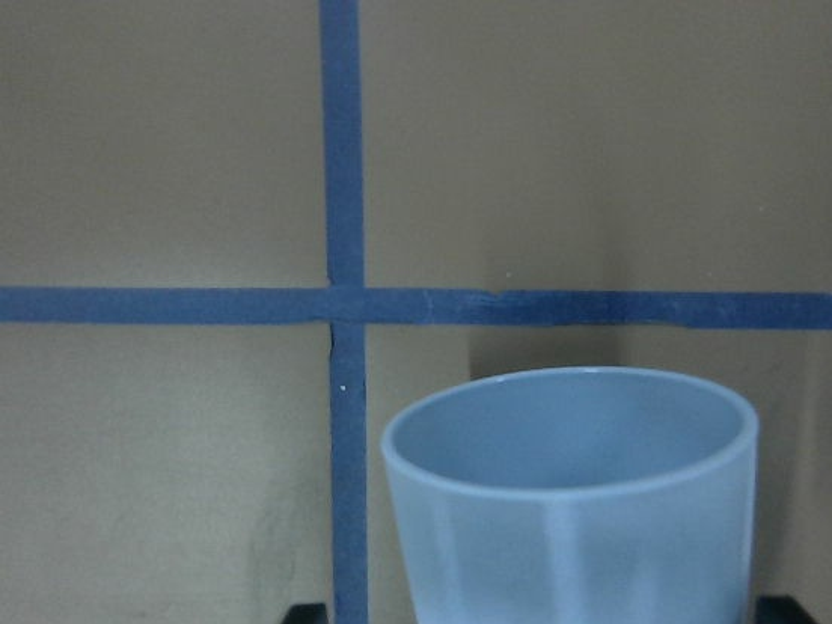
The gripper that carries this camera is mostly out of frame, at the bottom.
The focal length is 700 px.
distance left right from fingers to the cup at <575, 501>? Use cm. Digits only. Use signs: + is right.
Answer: 0.4
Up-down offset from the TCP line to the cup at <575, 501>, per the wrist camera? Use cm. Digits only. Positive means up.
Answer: 3.7
